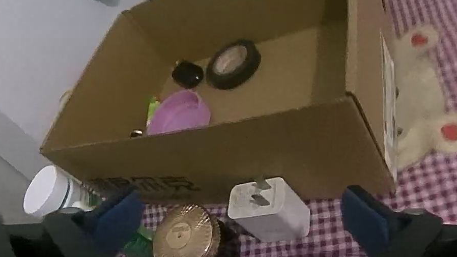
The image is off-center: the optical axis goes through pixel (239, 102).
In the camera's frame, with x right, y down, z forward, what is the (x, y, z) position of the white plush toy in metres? 0.142, 0.002, 0.279
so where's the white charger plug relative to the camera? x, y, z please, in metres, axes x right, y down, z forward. 0.016, 0.071, 0.241
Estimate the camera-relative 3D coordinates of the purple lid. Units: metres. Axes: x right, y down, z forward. -0.070, 0.011, 0.417
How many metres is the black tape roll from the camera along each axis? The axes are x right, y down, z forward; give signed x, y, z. -0.012, -0.043, 0.437
